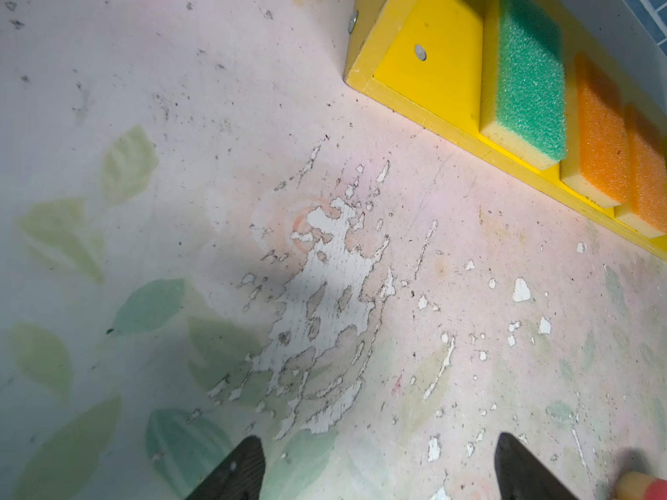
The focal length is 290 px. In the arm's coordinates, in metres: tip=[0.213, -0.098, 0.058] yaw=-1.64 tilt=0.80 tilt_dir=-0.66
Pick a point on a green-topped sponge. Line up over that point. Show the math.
Green-topped sponge: pixel (522, 95)
Spot straight below the gripper: (317, 411)
Error right in the image ≈ 0.127 m
Error up in the image ≈ 0.184 m
Image right, in the arm's axes = (cos(yaw), sin(yaw)) = (cos(-1.64), sin(-1.64)) = (-0.069, -0.998)
Image up, in the arm's axes = (-sin(yaw), cos(yaw)) = (0.998, -0.069)
Move = error right · image right + error up · image up = 0.127 · (-0.069, -0.998) + 0.184 · (0.998, -0.069) = (0.175, -0.139) m
Goal = tip + move = (0.213, -0.098) + (0.175, -0.139) = (0.388, -0.237) m
Length of the move = √(0.175² + (-0.139)²) = 0.223 m
Lined up already (within 0.02 m)? 0.223 ≥ 0.02, so no
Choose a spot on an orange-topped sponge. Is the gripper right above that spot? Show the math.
Orange-topped sponge: pixel (594, 166)
Spot straight below the gripper: (317, 411)
Error right in the image ≈ 0.217 m
Error up in the image ≈ 0.160 m
Image right, in the arm's axes = (cos(yaw), sin(yaw)) = (cos(-1.64), sin(-1.64)) = (-0.069, -0.998)
Image up, in the arm's axes = (-sin(yaw), cos(yaw)) = (0.998, -0.069)
Move = error right · image right + error up · image up = 0.217 · (-0.069, -0.998) + 0.160 · (0.998, -0.069) = (0.145, -0.228) m
Goal = tip + move = (0.213, -0.098) + (0.145, -0.228) = (0.358, -0.326) m
Length of the move = √(0.145² + (-0.228)²) = 0.270 m
Lined up (within 0.02 m)? 0.270 ≥ 0.02, so no
